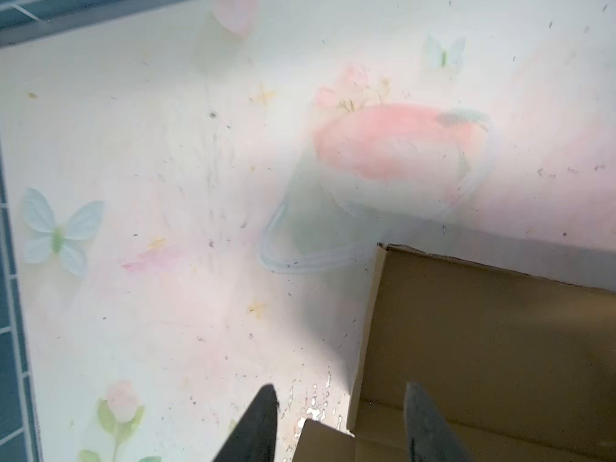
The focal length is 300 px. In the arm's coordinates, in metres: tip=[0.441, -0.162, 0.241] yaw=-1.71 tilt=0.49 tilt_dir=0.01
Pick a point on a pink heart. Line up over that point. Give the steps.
Pink heart: pixel (236, 11)
Where the gripper would land: (351, 275)
Offset right in the image ≈ -0.128 m
Offset up in the image ≈ 0.278 m
Image right, in the arm's axes = (cos(yaw), sin(yaw)) = (cos(-1.71), sin(-1.71)) = (-0.139, -0.990)
Image up, in the arm's axes = (-sin(yaw), cos(yaw)) = (0.990, -0.139)
Move = offset right · image right + offset up · image up = -0.128 · (-0.139, -0.990) + 0.278 · (0.990, -0.139) = (0.293, 0.088) m
New position = tip + move = (0.441, -0.162) + (0.293, 0.088) = (0.734, -0.074) m
Length of the move = √(0.293² + 0.088²) = 0.306 m
Lined up already (within 0.02 m)? 0.306 ≥ 0.02, so no
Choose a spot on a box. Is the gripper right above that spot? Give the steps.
Box: pixel (562, 374)
Where the gripper would land: (351, 275)
Offset right in the image ≈ 0.211 m
Offset up in the image ≈ -0.089 m
Image right, in the arm's axes = (cos(yaw), sin(yaw)) = (cos(-1.71), sin(-1.71)) = (-0.139, -0.990)
Image up, in the arm's axes = (-sin(yaw), cos(yaw)) = (0.990, -0.139)
Move = offset right · image right + offset up · image up = 0.211 · (-0.139, -0.990) + (-0.089) · (0.990, -0.139) = (-0.117, -0.197) m
New position = tip + move = (0.441, -0.162) + (-0.117, -0.197) = (0.324, -0.359) m
Length of the move = √((-0.117)² + (-0.197)²) = 0.229 m
Lined up (within 0.02 m)? 0.229 ≥ 0.02, so no
